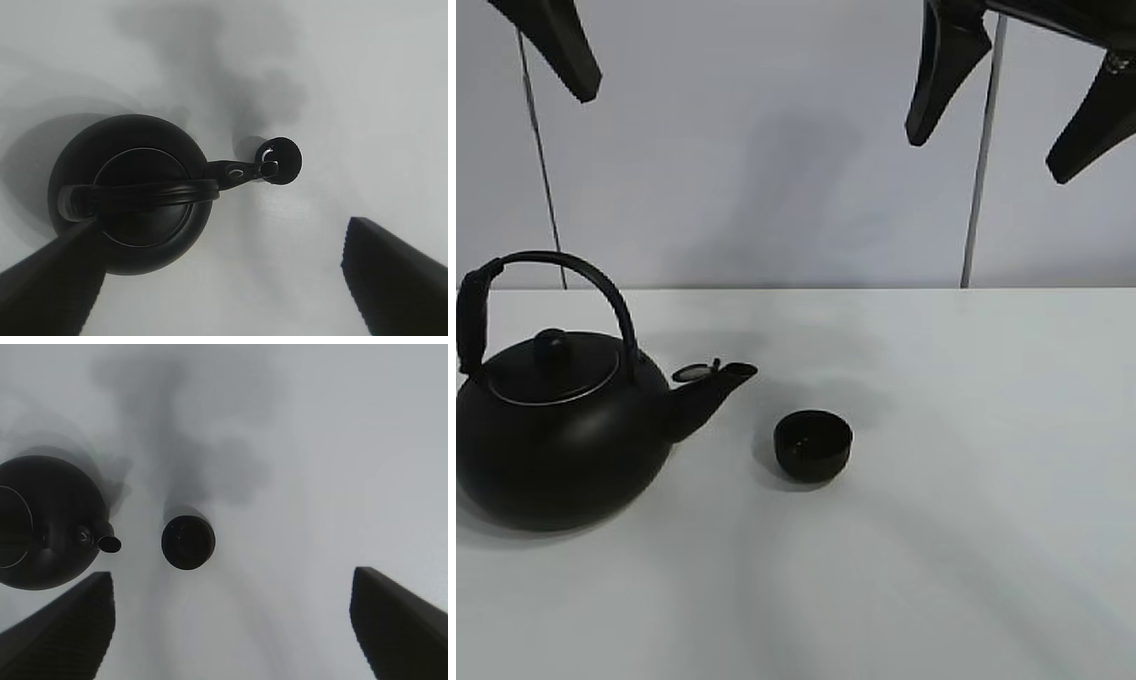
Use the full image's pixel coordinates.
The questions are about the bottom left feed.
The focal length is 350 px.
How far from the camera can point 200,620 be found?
14.09 inches

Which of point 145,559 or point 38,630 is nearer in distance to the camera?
point 38,630

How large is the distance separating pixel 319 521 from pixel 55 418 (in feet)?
0.980

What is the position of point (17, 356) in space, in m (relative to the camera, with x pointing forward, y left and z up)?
(0.394, 0.231, 0.160)

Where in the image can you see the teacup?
(188, 542)

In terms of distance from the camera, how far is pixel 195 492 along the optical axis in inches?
13.85

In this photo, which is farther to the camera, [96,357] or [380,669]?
[96,357]

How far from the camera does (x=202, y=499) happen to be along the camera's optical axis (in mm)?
351

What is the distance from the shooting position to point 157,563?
36.4 cm

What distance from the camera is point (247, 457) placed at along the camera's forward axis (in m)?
0.339

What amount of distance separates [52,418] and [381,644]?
0.390m

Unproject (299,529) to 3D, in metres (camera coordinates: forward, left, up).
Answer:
(0.330, -0.071, -0.028)

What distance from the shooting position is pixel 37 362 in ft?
1.268

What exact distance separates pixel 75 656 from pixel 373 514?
283 millimetres

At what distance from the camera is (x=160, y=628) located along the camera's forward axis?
0.365m

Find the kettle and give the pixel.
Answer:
(42,522)

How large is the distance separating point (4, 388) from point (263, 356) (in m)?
0.293

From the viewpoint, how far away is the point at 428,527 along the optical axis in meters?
0.302

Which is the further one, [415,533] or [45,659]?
[415,533]
